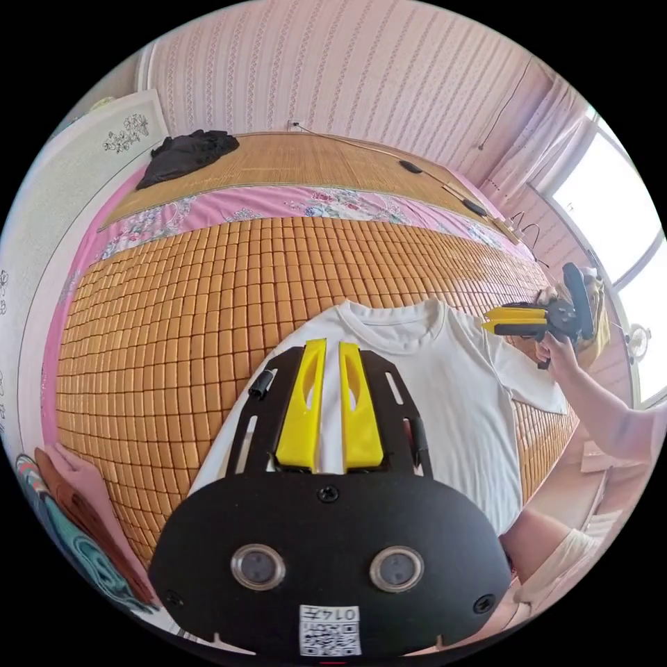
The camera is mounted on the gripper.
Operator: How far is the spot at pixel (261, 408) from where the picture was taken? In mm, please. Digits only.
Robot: 76
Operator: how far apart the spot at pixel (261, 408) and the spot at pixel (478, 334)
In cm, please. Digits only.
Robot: 50.1
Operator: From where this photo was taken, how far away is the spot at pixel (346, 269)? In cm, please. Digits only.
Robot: 40.4
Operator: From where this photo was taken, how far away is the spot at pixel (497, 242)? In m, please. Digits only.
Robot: 0.723
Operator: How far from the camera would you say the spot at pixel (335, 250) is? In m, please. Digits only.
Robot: 0.423
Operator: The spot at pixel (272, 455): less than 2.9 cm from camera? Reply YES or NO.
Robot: NO.
